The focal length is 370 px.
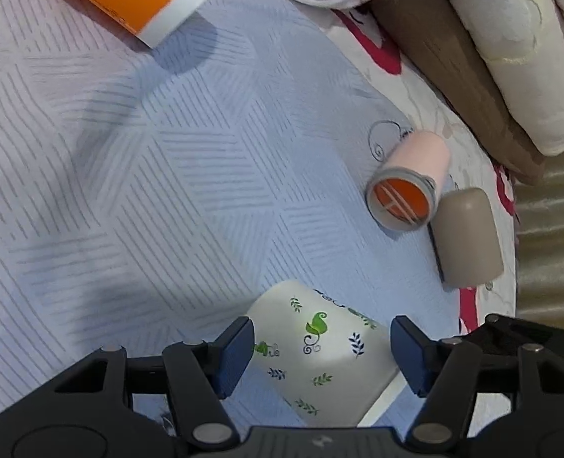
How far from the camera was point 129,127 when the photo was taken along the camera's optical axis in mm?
184

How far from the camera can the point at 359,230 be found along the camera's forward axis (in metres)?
0.309

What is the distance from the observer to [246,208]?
0.232 m

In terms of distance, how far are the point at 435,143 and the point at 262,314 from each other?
26.4cm

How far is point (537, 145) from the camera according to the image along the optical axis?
0.602m

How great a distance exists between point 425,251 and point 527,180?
530 millimetres

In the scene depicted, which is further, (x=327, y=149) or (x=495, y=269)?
(x=495, y=269)

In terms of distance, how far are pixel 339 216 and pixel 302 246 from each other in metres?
0.051

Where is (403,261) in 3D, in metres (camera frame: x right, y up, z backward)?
(0.118, -0.031, -0.350)

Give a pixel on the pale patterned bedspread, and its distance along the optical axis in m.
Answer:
(115,179), 0.175 m

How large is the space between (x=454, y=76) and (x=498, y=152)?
0.782ft

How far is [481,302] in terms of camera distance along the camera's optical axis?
55.9cm

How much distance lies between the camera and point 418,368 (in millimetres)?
108

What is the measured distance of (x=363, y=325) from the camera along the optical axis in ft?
0.485

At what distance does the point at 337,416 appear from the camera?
12.7 centimetres

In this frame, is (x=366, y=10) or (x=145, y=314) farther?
(x=366, y=10)

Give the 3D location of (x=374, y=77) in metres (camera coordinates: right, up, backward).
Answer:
(0.106, 0.182, -0.411)

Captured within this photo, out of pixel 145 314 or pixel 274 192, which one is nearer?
pixel 145 314

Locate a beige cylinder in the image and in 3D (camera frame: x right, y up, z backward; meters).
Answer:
(468,239), at (0.199, -0.010, -0.364)
